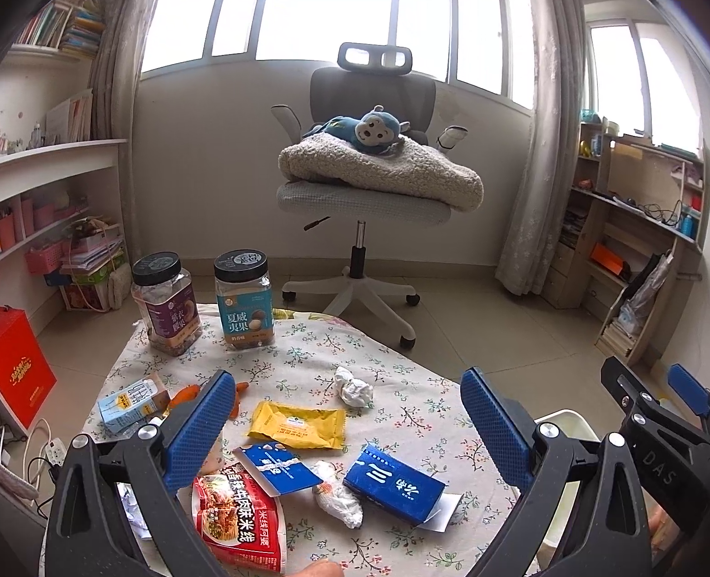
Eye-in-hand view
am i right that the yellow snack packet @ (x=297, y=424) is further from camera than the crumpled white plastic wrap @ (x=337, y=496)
yes
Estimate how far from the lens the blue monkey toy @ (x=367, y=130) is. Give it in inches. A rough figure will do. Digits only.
26
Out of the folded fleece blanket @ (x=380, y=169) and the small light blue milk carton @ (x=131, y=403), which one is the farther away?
folded fleece blanket
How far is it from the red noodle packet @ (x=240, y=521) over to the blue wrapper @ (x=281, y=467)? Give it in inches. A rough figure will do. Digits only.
3
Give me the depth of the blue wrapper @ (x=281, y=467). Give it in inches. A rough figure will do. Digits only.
10
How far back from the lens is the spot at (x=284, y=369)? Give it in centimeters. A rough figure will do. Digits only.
44
